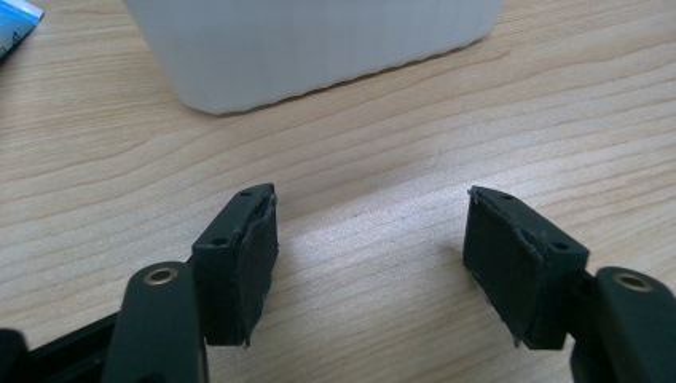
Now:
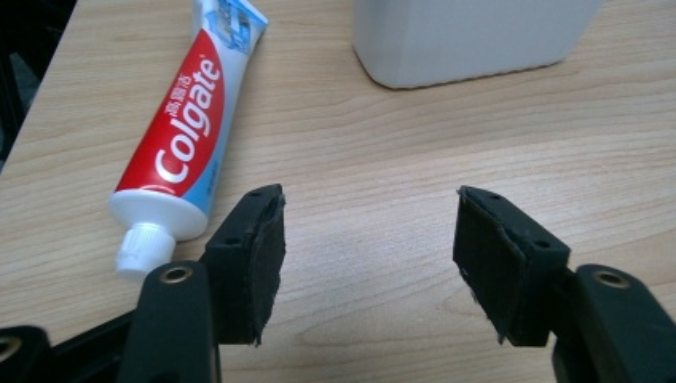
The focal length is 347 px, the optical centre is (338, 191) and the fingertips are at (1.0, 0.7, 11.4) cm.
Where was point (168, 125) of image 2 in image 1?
out of view
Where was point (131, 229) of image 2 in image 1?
out of view
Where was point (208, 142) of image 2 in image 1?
out of view
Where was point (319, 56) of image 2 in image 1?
[112, 67]
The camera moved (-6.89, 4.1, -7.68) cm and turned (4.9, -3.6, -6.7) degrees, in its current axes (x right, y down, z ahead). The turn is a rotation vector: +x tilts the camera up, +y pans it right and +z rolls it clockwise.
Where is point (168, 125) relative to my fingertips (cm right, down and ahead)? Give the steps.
Same point in image 1: out of view, so can't triangulate
Depth ≈ 14.1 cm
Right of the camera = (x − centre x) × depth / focal length = (168 − 338) × 14.1 / 347 = -6.9 cm
Down from the camera = (y − centre y) × depth / focal length = (125 − 191) × 14.1 / 347 = -2.7 cm
Offset = (right, down, depth) − fingertips = (-6.9, -2.7, 14.1) − (1.0, 0.7, 11.4) = (-7.9, -3.4, 2.7) cm
Is that point where the fingertips would close? no
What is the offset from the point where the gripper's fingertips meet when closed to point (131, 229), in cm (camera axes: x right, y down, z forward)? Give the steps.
Same point in image 1: out of view, so can't triangulate
Depth ≈ 12.9 cm
Right of the camera = (x − centre x) × depth / focal length = (131 − 338) × 12.9 / 347 = -7.7 cm
Down from the camera = (y − centre y) × depth / focal length = (229 − 191) × 12.9 / 347 = 1.4 cm
Offset = (right, down, depth) − fingertips = (-7.7, 1.4, 12.9) − (1.0, 0.7, 11.4) = (-8.7, 0.7, 1.5) cm
Is that point where the fingertips would close? no
